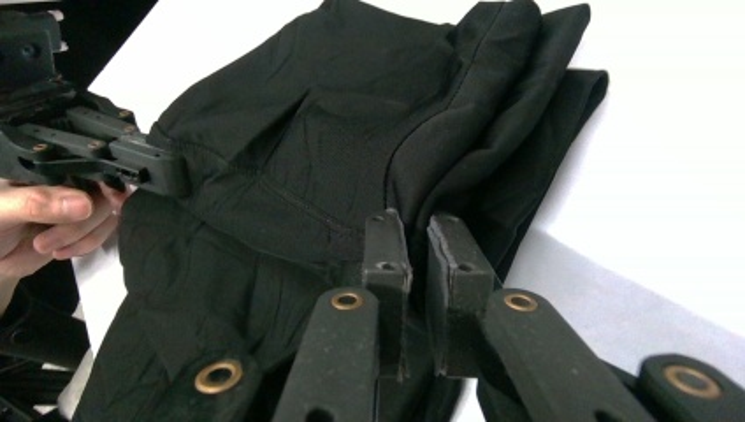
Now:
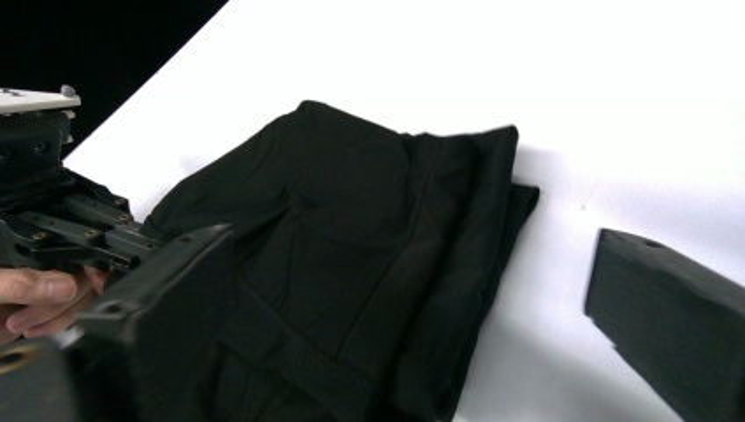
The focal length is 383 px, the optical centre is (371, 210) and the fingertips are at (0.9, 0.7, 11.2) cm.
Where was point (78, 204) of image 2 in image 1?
[80, 117]
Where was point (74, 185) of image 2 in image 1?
[75, 97]
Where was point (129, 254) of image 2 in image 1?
[136, 165]
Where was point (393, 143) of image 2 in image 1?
[433, 35]
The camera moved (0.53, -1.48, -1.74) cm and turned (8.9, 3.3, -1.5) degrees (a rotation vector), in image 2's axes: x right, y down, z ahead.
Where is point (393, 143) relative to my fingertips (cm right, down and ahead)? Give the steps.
In image 1: (433, 35)
Lens distortion: small
With the camera's turn undone = (433, 35) rotated by (-8.9, -3.3, 1.5) degrees = (411, 105)
Disparity in y = 105 − 143 = -38 px
Pixels from centre = 105 − 210 = -105 px
Depth = (focal length × move down − pixels from centre × move ahead) ÷ disparity = (383 × (-1.48) − (-105) × (-1.74)) ÷ (-38) = (-566.84 − 182.7) ÷ (-38) = -749.54 ÷ (-38) = 19.7 cm
Right of the camera = (x − centre x) × depth ÷ focal length = (393 − 371) × 19.7 ÷ 383 = 1.1 cm
Down from the camera = (y − centre y) × depth ÷ focal length = (143 − 210) × 19.7 ÷ 383 = -3.4 cm
From the fingertips = (right, down, depth) − fingertips = (1.1, -3.4, 19.7) − (0.9, 0.7, 11.2) = (0.2, -4.1, 8.5) cm
Between the fingers? no
